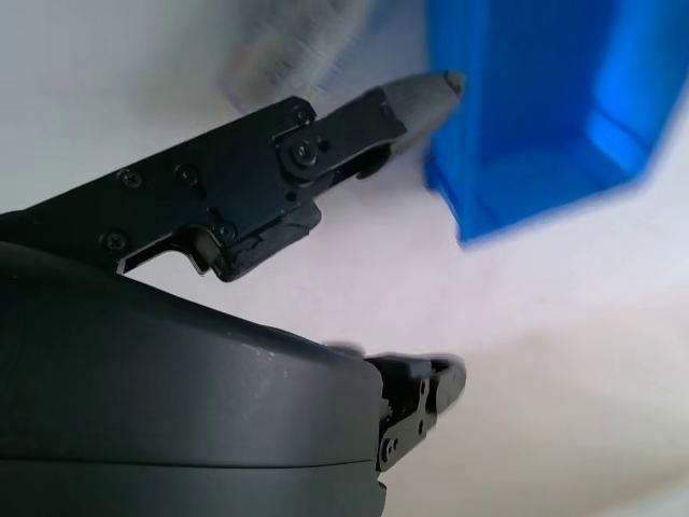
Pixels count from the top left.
camera range to the point at column 346, row 75 (inches): 10.4
tray in frame: Yes.
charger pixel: Not in frame.
